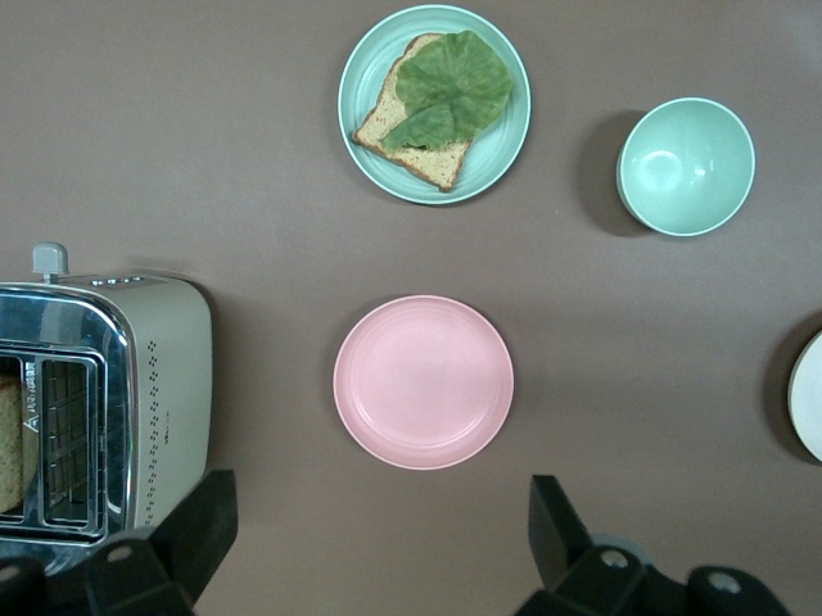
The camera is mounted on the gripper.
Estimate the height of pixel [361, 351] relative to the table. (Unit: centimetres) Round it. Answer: Pixel [361, 351] is 0 cm above the table.
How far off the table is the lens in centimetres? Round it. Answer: The camera is 56 cm above the table.
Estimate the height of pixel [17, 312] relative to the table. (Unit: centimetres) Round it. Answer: Relative to the table, the height of pixel [17, 312] is 18 cm.
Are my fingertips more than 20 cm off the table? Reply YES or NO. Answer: YES
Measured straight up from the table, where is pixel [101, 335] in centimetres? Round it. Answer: Measured up from the table, pixel [101, 335] is at 17 cm.
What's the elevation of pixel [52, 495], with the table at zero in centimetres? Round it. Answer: Measured up from the table, pixel [52, 495] is at 16 cm.
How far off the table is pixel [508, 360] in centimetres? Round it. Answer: Relative to the table, the height of pixel [508, 360] is 2 cm.
